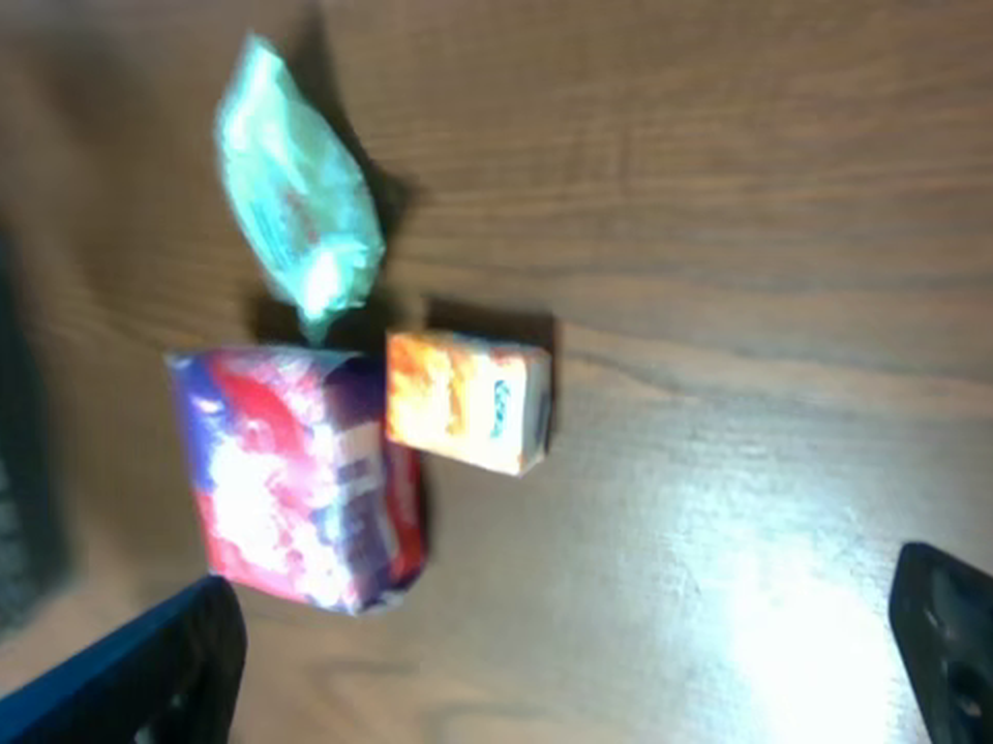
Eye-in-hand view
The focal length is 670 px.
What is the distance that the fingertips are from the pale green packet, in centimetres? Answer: 27.3 cm
